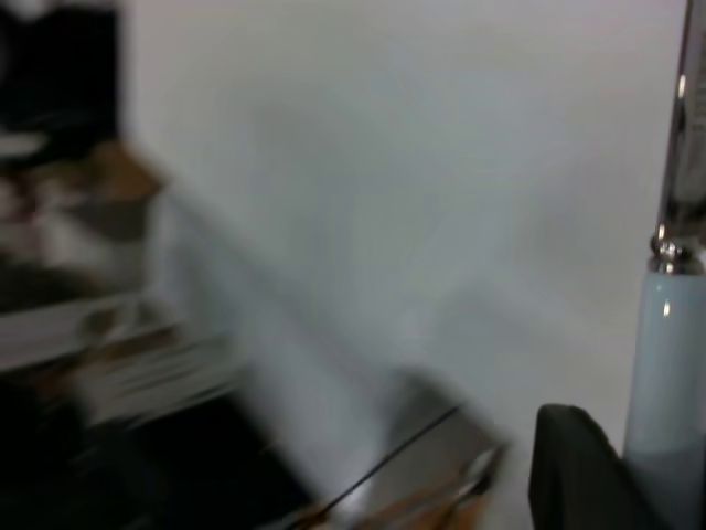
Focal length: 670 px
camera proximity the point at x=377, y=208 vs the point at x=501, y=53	the point at x=501, y=53
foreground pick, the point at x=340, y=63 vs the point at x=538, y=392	the point at x=538, y=392
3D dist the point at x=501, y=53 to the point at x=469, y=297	14.1 centimeters
